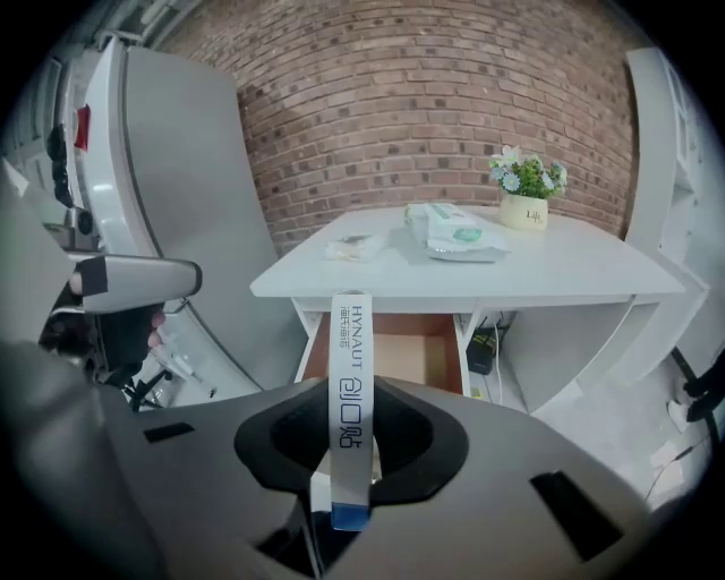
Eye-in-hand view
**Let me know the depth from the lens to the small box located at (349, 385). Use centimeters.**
8.4 centimeters

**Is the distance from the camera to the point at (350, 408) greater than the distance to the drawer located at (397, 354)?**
no

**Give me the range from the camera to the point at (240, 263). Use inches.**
22.4 inches

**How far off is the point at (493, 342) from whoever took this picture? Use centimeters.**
76.0 centimeters

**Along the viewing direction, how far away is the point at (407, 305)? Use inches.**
8.9 inches

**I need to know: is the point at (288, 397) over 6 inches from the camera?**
no

